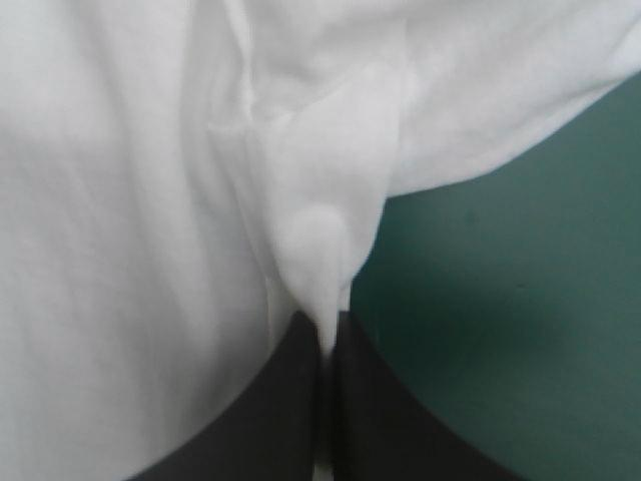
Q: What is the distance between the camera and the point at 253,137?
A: approx. 11.0 cm
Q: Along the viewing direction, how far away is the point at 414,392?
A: approx. 12.9 cm
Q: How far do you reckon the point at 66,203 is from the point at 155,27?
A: approx. 5.0 cm
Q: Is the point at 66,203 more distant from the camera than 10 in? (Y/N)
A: N
